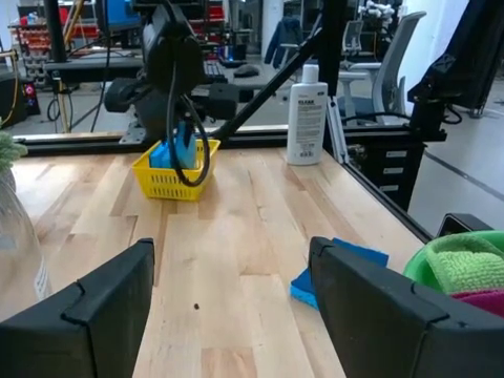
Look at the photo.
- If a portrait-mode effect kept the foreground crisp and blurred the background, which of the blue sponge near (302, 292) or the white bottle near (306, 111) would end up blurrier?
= the white bottle
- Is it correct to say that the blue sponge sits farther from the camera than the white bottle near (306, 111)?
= no
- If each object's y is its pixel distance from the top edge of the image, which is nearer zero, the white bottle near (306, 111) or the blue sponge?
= the white bottle
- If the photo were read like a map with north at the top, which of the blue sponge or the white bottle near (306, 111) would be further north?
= the white bottle
